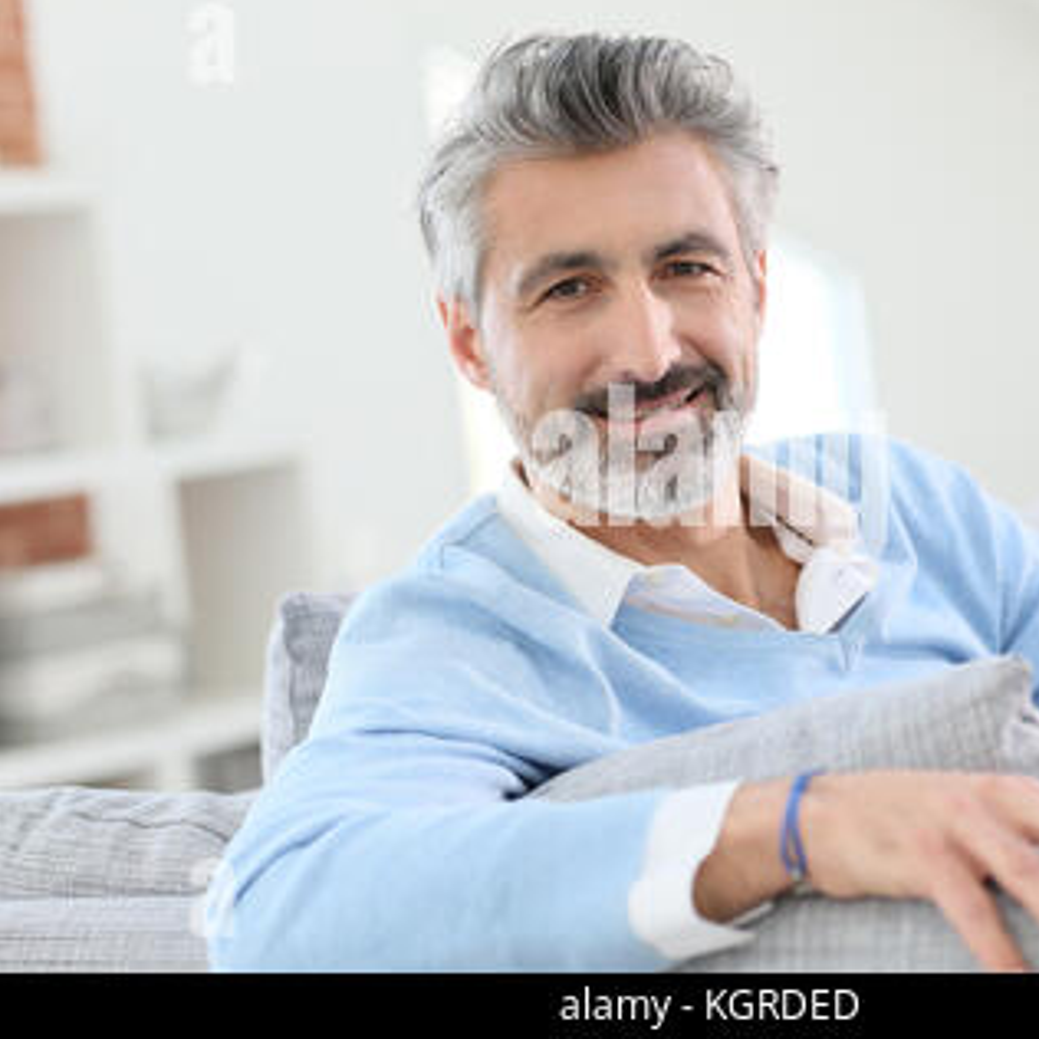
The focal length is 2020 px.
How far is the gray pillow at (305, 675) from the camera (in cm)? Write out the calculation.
Edges: (324, 594), (264, 782)
True span ≈ 13.6 cm
Span in the image = sqrt((324 - 264)^2 + (782 - 594)^2) = 197 px
Depth = focal length * true span / span in the image = 2020 * 13.6 / 197 = 139.5 cm
